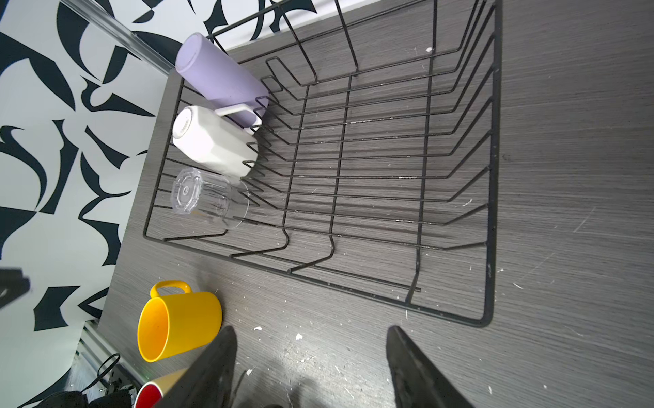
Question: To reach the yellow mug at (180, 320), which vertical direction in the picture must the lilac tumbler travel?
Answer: down

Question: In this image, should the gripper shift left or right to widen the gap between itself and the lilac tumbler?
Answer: right

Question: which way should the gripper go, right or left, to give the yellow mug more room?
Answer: right

